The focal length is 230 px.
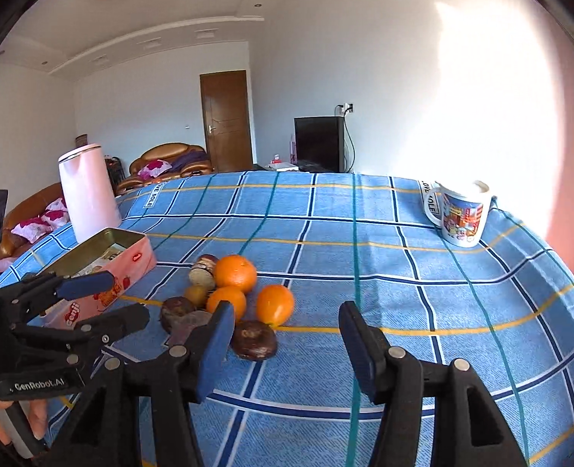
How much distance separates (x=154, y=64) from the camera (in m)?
2.89

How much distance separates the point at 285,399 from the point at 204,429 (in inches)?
2.51

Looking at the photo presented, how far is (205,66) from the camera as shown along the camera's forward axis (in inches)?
129.80

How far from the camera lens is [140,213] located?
0.49 m

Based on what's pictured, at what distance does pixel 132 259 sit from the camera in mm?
261

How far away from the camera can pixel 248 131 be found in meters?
4.21

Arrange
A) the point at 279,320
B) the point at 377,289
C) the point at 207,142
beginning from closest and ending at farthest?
1. the point at 279,320
2. the point at 377,289
3. the point at 207,142

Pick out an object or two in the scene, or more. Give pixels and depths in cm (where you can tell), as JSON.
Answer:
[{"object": "smooth pale pink kettle", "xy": [86, 190]}, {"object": "white glazed mug", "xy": [461, 214], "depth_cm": 27.7}]

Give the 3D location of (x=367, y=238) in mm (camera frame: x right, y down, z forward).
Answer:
(118, 7, 330)

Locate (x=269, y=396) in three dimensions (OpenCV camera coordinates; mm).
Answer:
(-12, 117, 139)

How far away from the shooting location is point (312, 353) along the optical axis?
6.76 inches

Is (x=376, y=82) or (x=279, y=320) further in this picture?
(x=376, y=82)

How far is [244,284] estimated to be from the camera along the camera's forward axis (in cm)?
22.8

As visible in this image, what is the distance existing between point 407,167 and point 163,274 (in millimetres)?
1336

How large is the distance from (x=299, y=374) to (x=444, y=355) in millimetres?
128

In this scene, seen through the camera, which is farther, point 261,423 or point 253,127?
point 253,127

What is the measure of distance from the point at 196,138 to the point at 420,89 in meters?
3.87

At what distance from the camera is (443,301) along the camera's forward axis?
205 millimetres
